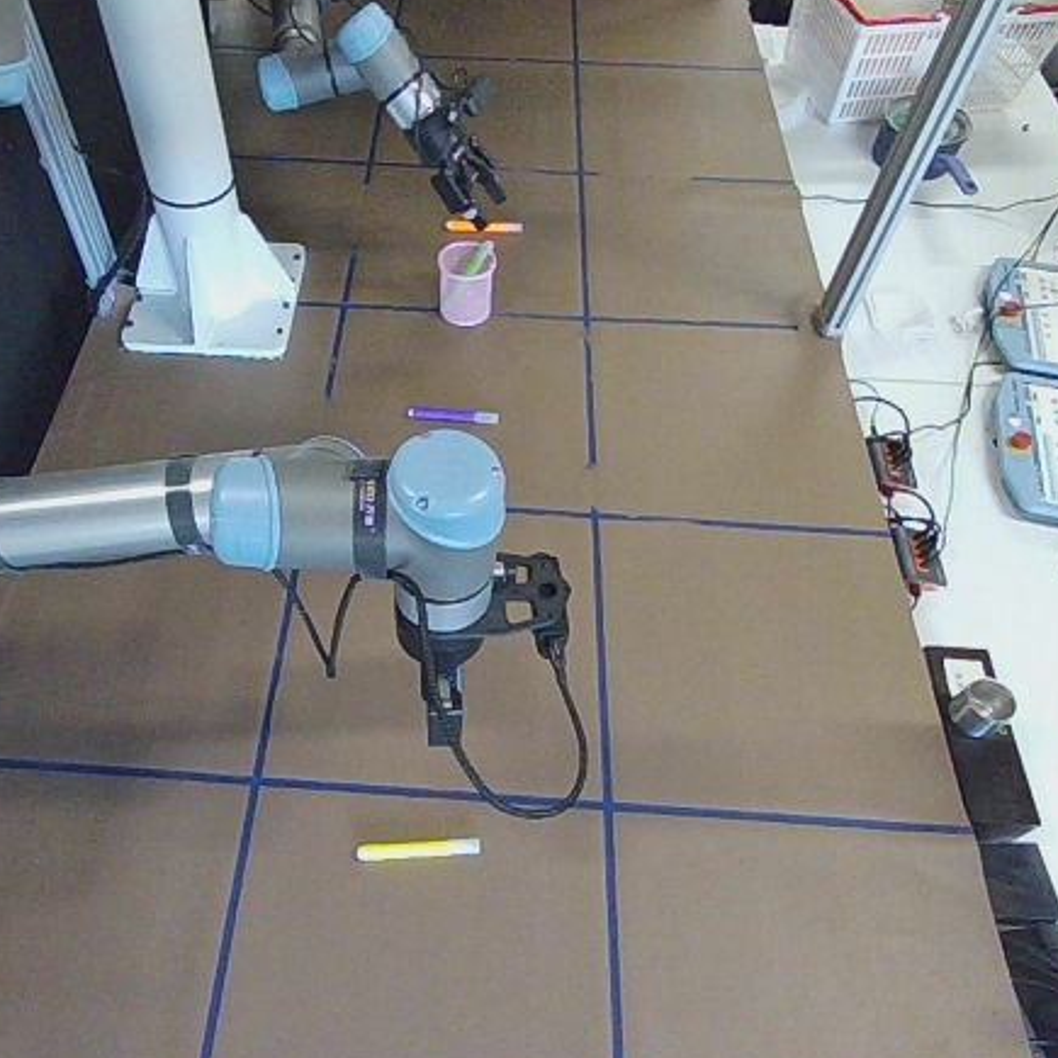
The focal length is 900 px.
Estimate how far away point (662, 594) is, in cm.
116.7
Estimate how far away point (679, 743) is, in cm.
105.1
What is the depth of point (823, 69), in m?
1.96
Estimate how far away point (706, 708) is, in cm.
107.5
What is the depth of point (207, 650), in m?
1.12
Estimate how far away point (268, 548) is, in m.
0.59
